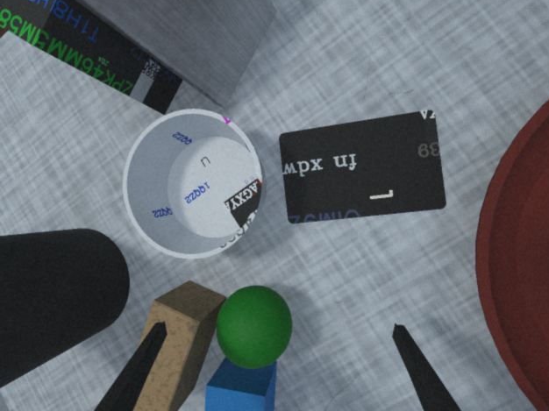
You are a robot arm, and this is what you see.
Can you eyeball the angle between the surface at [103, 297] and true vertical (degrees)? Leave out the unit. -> 1
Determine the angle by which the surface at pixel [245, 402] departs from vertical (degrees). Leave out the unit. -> 90
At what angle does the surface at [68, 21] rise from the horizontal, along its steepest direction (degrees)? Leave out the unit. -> 90
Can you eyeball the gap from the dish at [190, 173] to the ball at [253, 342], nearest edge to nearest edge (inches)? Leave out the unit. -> 0.9
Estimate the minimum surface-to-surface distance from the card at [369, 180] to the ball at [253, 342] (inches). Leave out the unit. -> 1.5
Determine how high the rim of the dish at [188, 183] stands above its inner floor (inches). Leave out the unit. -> 1.2
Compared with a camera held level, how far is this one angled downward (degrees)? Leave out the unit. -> 78
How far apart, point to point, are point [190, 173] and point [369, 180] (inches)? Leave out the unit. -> 4.2
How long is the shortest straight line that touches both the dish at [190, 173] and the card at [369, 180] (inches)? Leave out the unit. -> 0.4
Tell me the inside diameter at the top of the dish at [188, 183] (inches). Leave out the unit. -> 2.8
